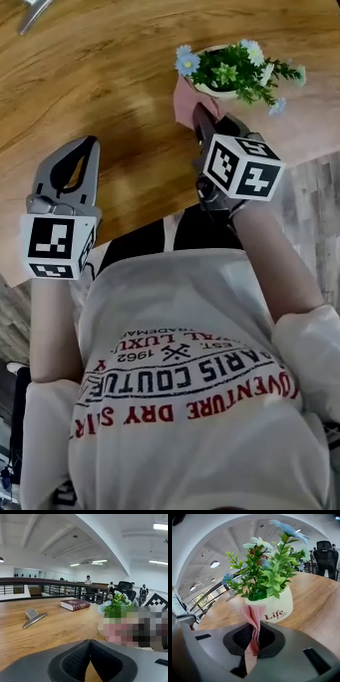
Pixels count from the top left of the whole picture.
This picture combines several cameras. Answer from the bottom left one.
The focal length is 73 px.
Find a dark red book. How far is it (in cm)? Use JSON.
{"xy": [75, 604], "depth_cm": 52.1}
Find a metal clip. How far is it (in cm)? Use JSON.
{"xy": [33, 617], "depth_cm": 30.2}
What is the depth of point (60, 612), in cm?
46.4
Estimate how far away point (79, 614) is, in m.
0.472
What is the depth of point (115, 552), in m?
2.192
